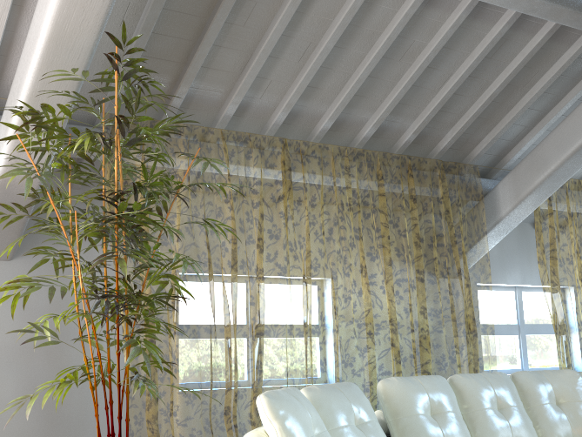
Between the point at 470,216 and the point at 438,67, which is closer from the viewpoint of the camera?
the point at 438,67

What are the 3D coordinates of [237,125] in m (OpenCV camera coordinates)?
(-0.41, -0.71, 5.89)

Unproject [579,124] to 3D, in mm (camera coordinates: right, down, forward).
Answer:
(2372, -776, 6347)

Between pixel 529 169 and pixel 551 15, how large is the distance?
1.71 meters

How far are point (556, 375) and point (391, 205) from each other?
6249 millimetres

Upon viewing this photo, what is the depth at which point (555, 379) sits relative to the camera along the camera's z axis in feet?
14.5

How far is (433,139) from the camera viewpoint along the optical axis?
6.73m

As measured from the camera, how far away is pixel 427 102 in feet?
20.6

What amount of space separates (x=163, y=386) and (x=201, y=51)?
637 cm

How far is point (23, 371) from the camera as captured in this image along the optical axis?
18.0ft

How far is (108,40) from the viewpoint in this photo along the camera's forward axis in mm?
4877

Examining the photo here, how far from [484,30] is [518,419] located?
2.97m

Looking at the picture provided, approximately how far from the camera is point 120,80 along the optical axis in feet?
13.6

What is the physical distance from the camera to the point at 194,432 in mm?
9949

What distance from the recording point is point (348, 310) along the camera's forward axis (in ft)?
35.7

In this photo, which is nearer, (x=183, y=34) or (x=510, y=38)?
(x=183, y=34)

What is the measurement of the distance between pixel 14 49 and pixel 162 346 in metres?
6.43

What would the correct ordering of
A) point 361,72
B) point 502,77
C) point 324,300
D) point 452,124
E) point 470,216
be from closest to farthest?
1. point 361,72
2. point 502,77
3. point 452,124
4. point 324,300
5. point 470,216

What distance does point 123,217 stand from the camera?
11.7 ft

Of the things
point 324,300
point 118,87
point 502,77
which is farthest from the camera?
point 324,300

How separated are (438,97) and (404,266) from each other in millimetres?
5545

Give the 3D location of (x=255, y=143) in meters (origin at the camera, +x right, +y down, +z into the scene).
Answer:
(-0.51, -1.07, 10.97)
